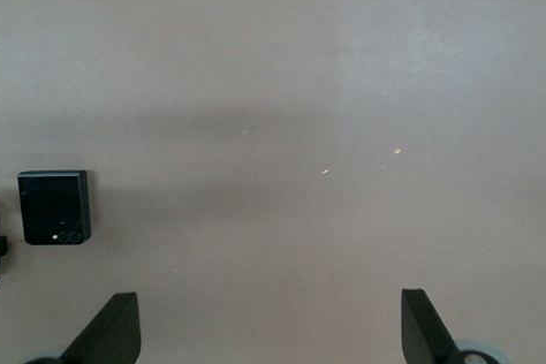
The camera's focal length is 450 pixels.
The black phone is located 0.42 m from the end effector's fingertips.
